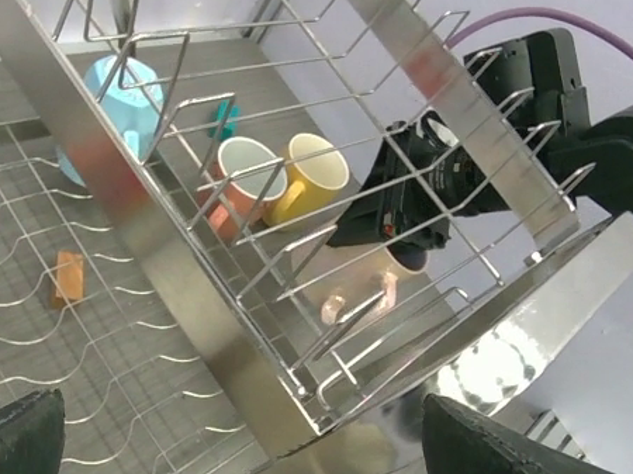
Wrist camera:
Would a 0.18 m advance of the TCP along its approach vector fall short of the light blue mug seen at (130, 110)? Yes or no?
yes
How far do the fingertips need to slide left or right to match up with the light blue mug seen at (130, 110) (meters)? No need to be exact. Just the number. Count left as positive.
0.10
